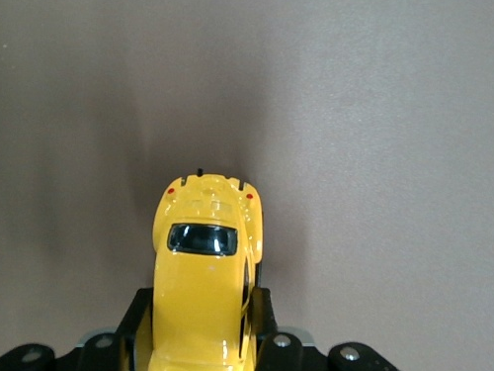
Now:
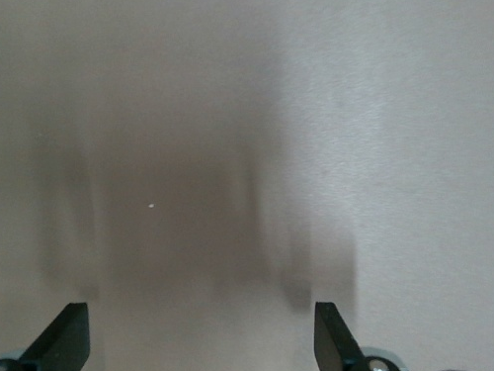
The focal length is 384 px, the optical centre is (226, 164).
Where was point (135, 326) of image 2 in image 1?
out of view
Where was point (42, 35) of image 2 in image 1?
out of view
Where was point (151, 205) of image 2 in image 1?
out of view
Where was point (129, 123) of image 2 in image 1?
out of view
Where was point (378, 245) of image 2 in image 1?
out of view
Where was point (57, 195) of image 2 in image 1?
out of view
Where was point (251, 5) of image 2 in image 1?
out of view
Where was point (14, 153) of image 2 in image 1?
out of view
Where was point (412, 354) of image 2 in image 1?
out of view
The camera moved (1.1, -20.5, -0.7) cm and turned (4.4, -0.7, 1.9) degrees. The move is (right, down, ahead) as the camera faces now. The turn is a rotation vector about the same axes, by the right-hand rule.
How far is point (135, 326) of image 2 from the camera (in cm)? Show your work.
Match in image 1: out of view, so can't triangulate
Depth by eye ≈ 17.2 cm
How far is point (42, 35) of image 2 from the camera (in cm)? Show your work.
Match in image 1: out of view, so can't triangulate
Depth by eye ≈ 16.2 cm
